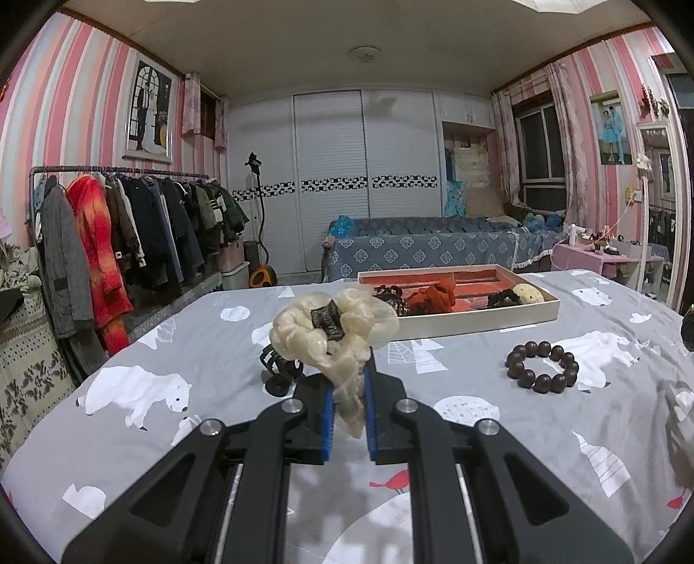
range to the point at (512, 142): 8.6 feet.
the point at (358, 317) to the point at (287, 189) dist: 11.7 feet.
the point at (338, 361) distance from viewpoint: 0.3 feet.
front-most of the point at (287, 189), the point at (358, 317): The point at (358, 317).
the point at (461, 194) observed depth: 11.0 feet.
farthest of the point at (370, 398) and the point at (166, 239): The point at (166, 239).
point-to-point distance the point at (338, 361)–the point at (512, 142): 12.6 feet.
